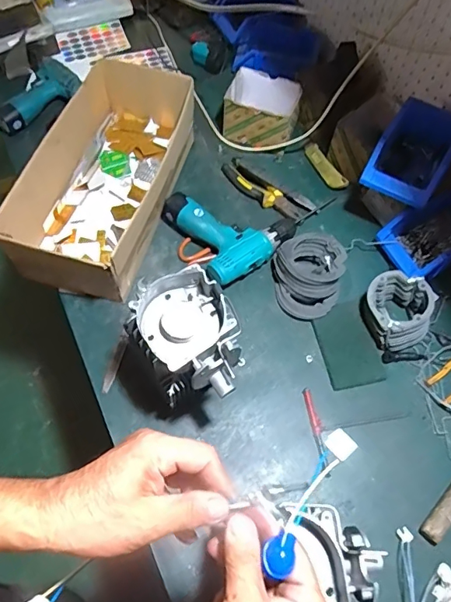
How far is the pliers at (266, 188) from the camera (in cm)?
92.1
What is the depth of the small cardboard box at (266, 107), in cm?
97.4
